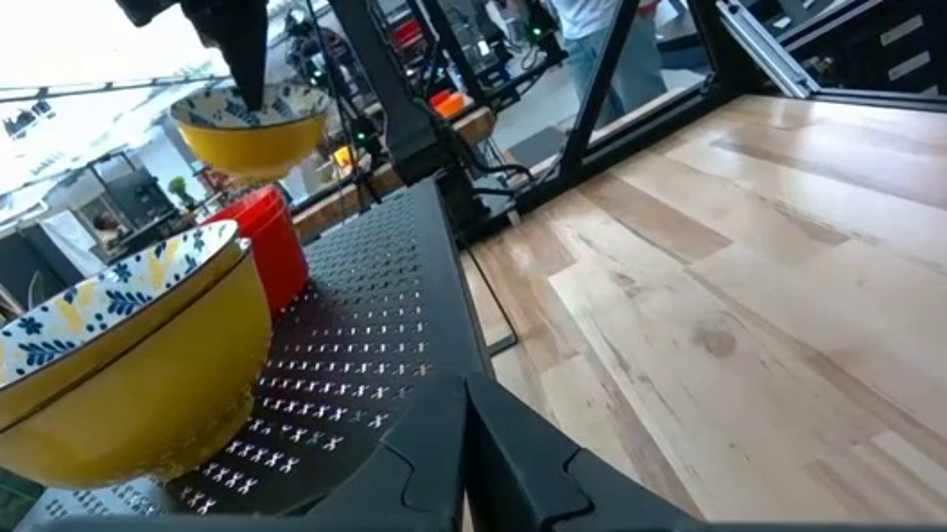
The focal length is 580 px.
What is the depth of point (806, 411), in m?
0.29
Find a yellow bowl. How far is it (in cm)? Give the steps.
Position in the image: (253, 144)
Endpoints: (182, 132), (321, 132)
Size in the image = 321 - 182 = 139 px
Physical size ≈ 10.9 cm
Depth = focal length * physical size / size in the image = 580 * 10.9 / 139 = 45.5 cm
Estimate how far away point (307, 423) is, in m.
0.20
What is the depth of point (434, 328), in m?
0.21
